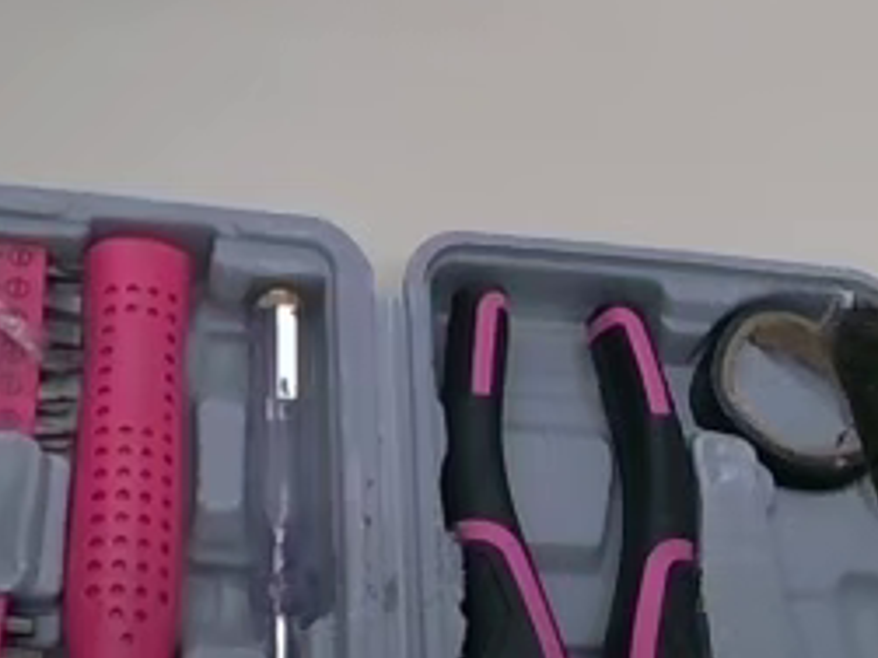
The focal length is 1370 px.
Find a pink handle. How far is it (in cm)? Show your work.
Position in the image: (120, 540)
Edges: (74, 480), (185, 486)
Size in pixels = √((185 − 74)² + (486 − 480)²) = 111 px
True size ≈ 2.1 cm
Distance = focal length × true size / size in pixels = 1370 × 2.1 / 111 = 25.9 cm
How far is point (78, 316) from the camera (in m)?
0.289
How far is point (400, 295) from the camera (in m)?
0.296
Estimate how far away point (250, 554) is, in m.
0.267
